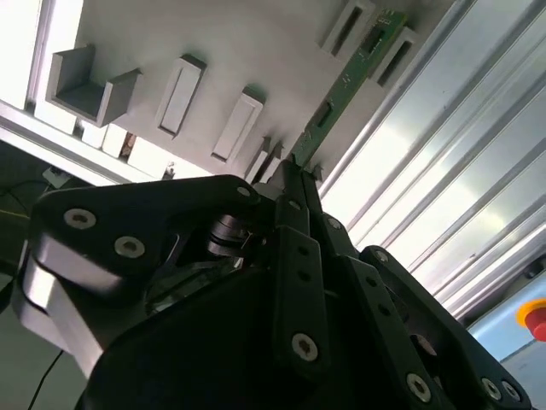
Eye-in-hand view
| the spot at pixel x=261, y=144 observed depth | 10.3 in |
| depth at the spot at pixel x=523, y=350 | 12.8 in |
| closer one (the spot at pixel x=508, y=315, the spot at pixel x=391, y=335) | The spot at pixel x=391, y=335 |
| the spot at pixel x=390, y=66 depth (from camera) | 8.2 in |
